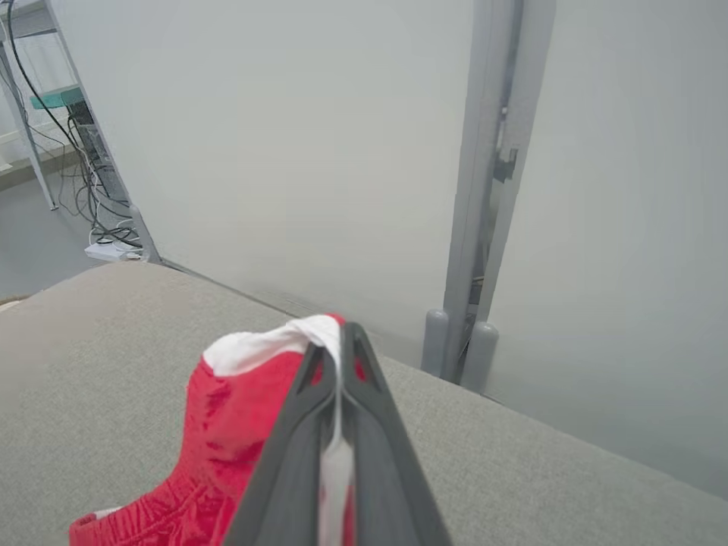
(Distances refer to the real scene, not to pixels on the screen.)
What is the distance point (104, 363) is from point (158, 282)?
14.7cm

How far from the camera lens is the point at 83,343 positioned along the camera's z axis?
1.219 ft

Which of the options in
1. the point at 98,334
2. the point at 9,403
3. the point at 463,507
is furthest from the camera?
the point at 98,334

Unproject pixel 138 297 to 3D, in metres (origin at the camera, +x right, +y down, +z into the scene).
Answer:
(-0.278, 0.031, 0.442)

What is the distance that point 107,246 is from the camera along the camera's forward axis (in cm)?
132.7

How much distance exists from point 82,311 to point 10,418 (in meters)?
0.15

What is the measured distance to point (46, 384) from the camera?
325 millimetres

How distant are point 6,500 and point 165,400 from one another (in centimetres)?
12.4

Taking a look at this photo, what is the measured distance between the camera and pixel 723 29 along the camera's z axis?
285 mm

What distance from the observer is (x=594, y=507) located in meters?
0.26

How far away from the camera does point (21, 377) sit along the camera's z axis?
0.33 meters

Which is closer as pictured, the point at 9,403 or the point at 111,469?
the point at 111,469

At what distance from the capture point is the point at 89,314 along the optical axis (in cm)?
41.2

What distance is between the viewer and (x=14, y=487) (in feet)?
0.81

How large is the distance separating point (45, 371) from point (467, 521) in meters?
0.39

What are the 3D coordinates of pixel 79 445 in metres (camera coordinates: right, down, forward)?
(-0.225, 0.137, 0.276)

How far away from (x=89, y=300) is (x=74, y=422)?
0.645ft

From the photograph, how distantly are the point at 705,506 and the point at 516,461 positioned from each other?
0.12 meters

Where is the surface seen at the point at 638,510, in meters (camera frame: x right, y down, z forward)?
(0.182, 0.158, 0.257)

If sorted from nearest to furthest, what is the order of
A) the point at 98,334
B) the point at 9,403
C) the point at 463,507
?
the point at 463,507 < the point at 9,403 < the point at 98,334

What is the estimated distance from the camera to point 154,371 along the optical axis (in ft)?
1.11
